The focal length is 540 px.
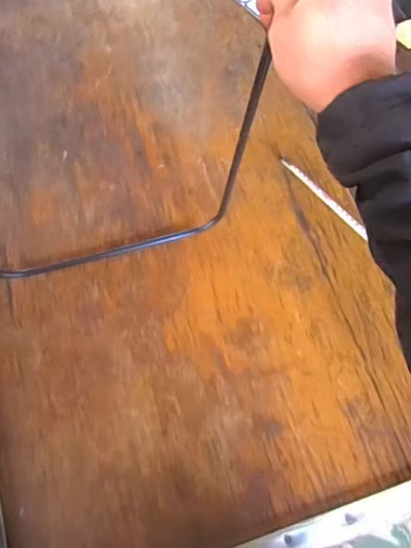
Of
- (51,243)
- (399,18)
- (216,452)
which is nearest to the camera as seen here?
(216,452)

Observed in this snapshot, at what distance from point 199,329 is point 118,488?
219 mm

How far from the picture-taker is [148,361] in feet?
2.430

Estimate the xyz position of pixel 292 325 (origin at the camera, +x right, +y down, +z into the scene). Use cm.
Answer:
(11.8, 6.6, 77.4)

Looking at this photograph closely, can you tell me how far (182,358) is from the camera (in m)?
0.747

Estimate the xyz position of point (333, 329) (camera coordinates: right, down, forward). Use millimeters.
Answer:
(174, 72, 775)

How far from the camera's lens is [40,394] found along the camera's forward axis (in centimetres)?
71.8

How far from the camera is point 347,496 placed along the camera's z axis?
2.338 feet

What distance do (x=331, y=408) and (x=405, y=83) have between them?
0.511 m

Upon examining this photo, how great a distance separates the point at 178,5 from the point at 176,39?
0.086 meters

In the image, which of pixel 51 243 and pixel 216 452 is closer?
pixel 216 452

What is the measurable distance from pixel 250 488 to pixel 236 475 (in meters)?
0.021

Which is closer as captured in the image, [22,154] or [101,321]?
[101,321]

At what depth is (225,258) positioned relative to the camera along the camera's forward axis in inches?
31.56

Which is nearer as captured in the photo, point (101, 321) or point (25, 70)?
point (101, 321)

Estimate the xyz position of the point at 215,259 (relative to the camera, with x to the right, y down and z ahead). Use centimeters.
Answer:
(1.2, -2.5, 80.0)

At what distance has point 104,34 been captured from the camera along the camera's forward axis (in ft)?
3.050

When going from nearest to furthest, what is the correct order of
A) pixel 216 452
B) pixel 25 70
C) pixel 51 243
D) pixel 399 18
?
pixel 216 452 → pixel 51 243 → pixel 25 70 → pixel 399 18

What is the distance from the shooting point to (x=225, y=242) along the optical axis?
0.811m

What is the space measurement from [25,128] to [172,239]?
12.40 inches

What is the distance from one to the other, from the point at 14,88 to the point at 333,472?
0.753 meters

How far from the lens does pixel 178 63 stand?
36.31 inches

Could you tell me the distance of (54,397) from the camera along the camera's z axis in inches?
28.33
